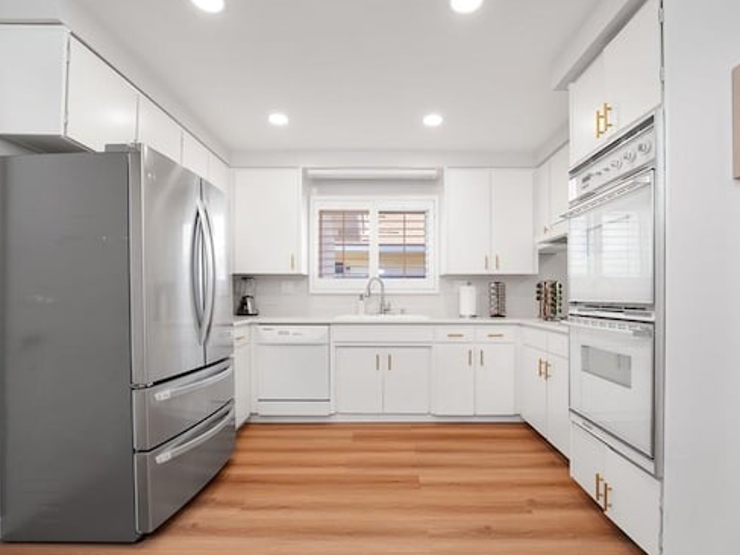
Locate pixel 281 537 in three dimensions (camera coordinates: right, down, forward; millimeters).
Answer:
(-405, 1189, 2044)

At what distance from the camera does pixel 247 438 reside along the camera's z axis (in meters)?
3.53

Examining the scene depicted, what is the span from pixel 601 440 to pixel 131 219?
2375 mm

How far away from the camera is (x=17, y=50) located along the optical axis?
6.83 feet

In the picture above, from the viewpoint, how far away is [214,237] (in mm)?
2671

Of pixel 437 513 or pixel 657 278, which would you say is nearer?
pixel 657 278

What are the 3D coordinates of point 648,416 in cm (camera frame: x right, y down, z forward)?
(107, 54, 173)

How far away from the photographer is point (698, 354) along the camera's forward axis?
1.64 m

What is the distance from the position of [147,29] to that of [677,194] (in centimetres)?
253

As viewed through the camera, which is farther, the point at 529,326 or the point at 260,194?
the point at 260,194

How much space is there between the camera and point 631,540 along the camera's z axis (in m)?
1.96

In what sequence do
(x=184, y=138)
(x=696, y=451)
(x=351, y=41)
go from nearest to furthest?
(x=696, y=451) → (x=351, y=41) → (x=184, y=138)

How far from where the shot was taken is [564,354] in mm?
2956

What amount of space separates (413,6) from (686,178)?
4.57 feet

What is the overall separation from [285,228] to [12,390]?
262 cm

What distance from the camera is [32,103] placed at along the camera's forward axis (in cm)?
207

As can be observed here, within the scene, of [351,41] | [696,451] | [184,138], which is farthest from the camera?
[184,138]

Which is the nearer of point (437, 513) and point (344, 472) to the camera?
point (437, 513)

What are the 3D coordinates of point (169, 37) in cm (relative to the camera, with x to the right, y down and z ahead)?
(-104, -124, 242)

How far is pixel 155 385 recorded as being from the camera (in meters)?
2.08

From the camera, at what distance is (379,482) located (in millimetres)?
2664

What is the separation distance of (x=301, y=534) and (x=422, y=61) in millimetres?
2555

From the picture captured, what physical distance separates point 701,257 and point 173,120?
3.09 m
